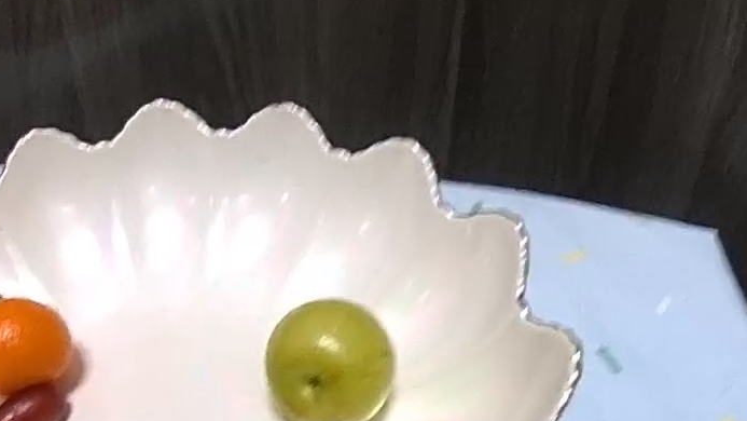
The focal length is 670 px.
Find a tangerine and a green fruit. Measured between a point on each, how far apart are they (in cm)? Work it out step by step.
Tangerine: at (15, 342), depth: about 23.4 cm
Green fruit: at (327, 357), depth: about 22.7 cm
Gap across the image: about 11.9 cm
Depth gap = 23.4 - 22.7 = 0.7 cm
Distance = sqrt(gap across the image^2 + depth gap^2) = sqrt(11.9^2 + 0.7^2) = 11.9 cm
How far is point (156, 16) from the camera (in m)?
0.436
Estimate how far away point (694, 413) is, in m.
0.258
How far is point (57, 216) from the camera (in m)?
0.297
